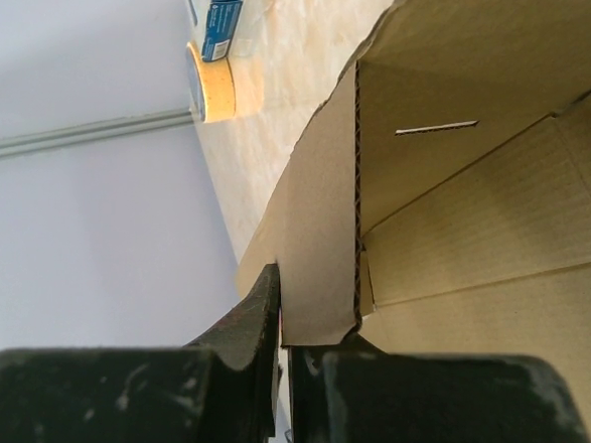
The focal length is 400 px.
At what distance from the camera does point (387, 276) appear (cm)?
25.6cm
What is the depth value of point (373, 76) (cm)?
8.9cm
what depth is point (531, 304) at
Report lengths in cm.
15.5cm
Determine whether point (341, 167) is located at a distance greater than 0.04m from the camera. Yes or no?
yes
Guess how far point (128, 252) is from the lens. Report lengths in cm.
82.2cm
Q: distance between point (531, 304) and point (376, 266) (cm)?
11.9cm
